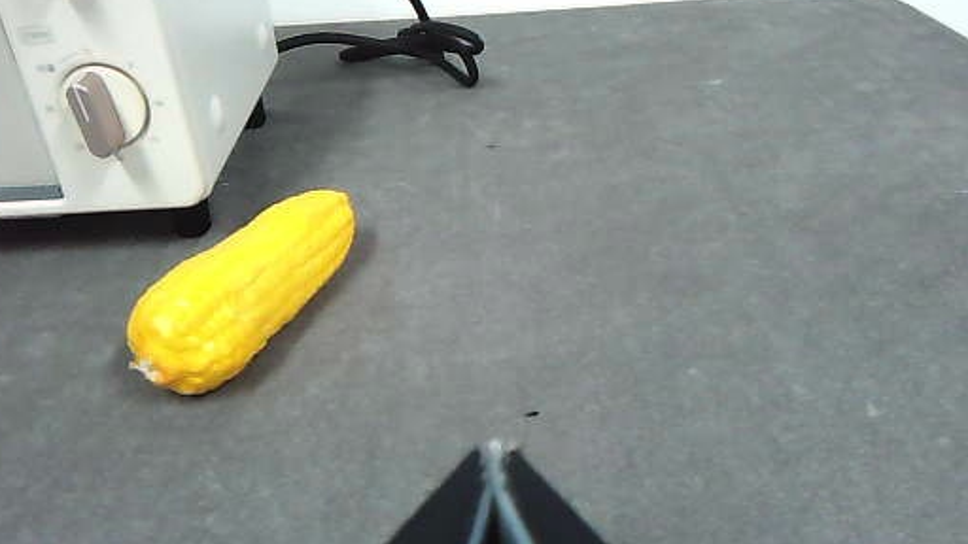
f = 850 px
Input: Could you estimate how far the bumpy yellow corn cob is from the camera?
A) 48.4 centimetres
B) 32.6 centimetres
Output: B) 32.6 centimetres
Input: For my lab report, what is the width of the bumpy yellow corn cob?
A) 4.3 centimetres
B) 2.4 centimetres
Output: A) 4.3 centimetres
